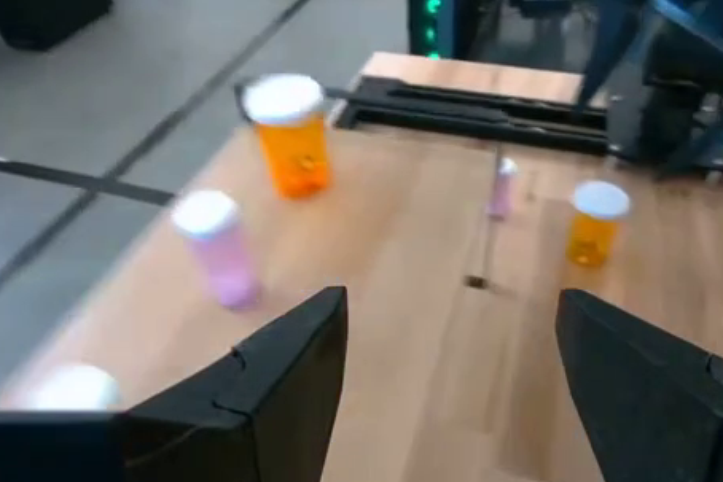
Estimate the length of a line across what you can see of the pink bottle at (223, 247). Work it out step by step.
Actual span: about 6.5 cm
Edge pixels: (192, 191), (252, 299)
Span in pixels = sqrt((252 - 192)^2 + (299 - 191)^2) = 124 px
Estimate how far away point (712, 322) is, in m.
0.429
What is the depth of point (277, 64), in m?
2.509
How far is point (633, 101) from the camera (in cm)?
62.3
